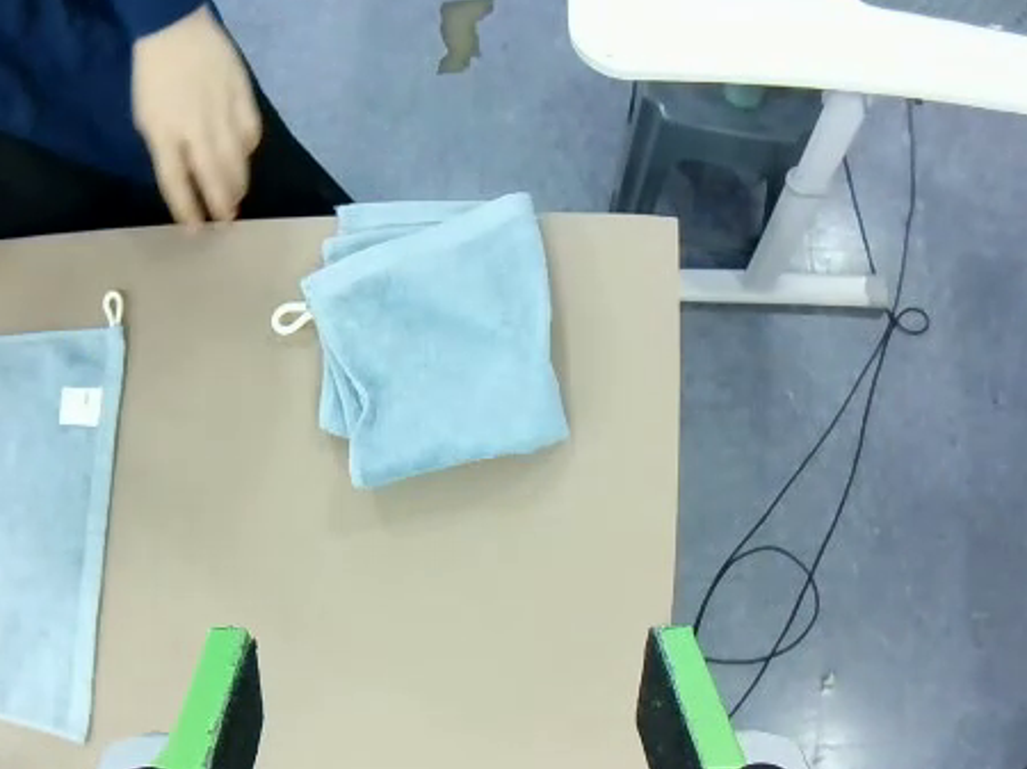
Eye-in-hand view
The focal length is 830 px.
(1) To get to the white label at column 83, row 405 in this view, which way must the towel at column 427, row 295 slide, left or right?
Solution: left
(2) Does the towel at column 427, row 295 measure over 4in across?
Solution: yep
